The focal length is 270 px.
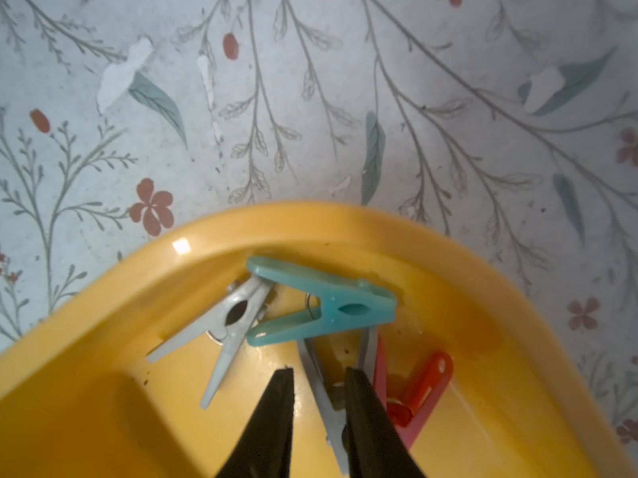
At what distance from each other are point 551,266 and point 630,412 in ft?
0.246

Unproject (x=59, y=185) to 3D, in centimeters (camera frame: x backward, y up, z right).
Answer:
(-10.5, 2.0, -10.3)

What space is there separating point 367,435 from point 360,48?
11.4 centimetres

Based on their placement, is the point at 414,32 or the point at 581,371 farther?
the point at 581,371

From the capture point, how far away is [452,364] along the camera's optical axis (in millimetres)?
109

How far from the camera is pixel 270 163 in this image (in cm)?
10.4

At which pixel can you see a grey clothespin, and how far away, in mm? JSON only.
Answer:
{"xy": [329, 414], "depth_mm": 102}

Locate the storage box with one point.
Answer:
(312, 215)

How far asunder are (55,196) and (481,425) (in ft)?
0.649

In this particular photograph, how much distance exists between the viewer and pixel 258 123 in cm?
10.2

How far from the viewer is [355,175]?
0.104 metres

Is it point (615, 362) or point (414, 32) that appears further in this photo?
point (615, 362)

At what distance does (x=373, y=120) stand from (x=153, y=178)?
8.8cm

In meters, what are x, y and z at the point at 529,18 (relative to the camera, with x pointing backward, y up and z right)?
(-0.094, 0.074, 0.075)

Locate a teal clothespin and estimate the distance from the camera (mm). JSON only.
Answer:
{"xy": [328, 308], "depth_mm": 96}

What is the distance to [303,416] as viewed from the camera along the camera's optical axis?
11.7cm

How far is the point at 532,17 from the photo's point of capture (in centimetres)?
9.4

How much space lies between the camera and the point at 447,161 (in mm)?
103

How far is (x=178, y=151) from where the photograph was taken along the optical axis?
0.103m
